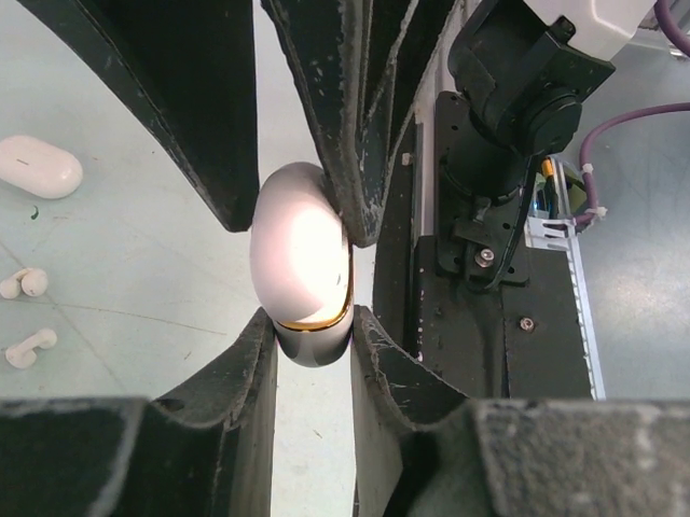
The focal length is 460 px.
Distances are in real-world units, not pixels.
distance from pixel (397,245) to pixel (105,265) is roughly 214 mm
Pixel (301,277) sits 111 mm from the camera.
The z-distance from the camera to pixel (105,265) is 313 mm.
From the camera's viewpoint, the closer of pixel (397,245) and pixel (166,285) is pixel (166,285).
